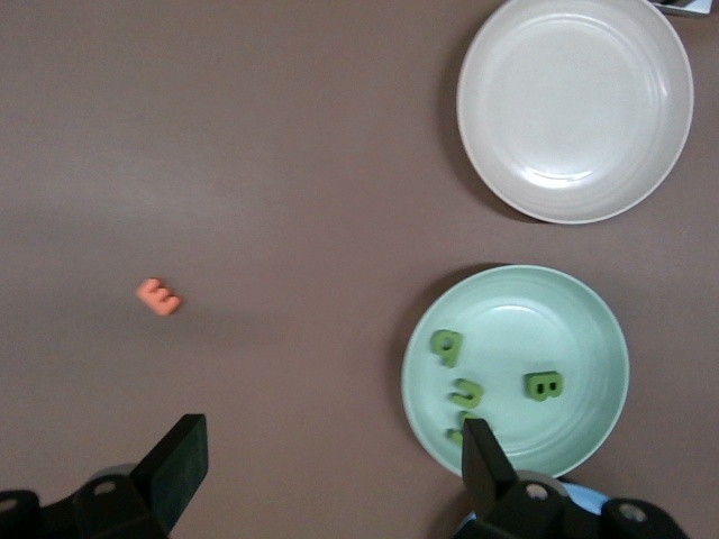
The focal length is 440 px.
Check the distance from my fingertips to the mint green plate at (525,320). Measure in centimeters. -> 27.7
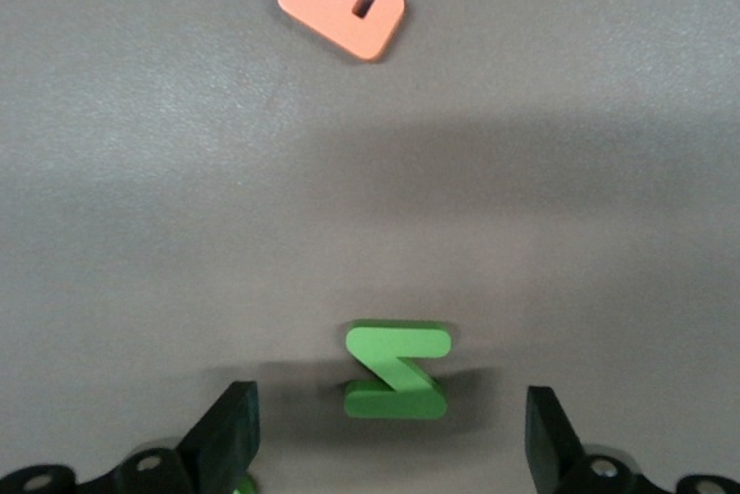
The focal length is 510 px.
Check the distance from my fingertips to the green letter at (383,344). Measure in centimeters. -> 2.6
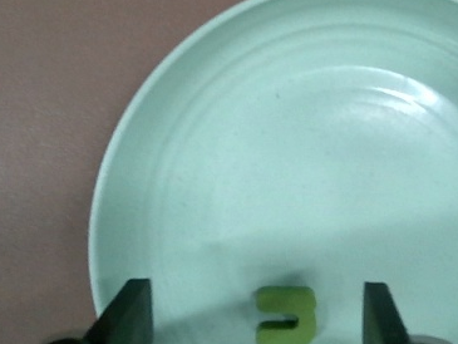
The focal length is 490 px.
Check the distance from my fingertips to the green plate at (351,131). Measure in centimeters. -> 8.1
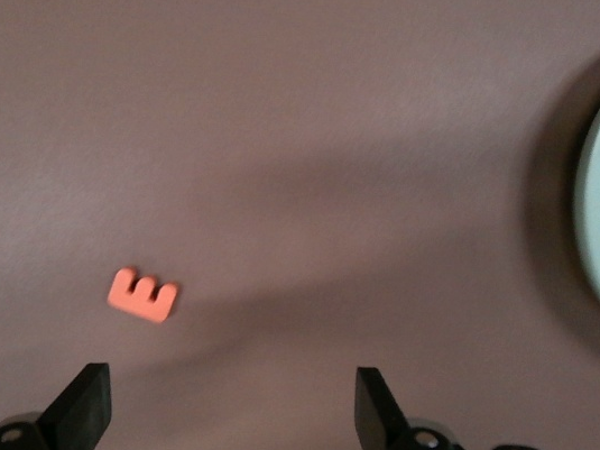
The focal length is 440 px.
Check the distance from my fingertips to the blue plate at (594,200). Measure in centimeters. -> 21.6
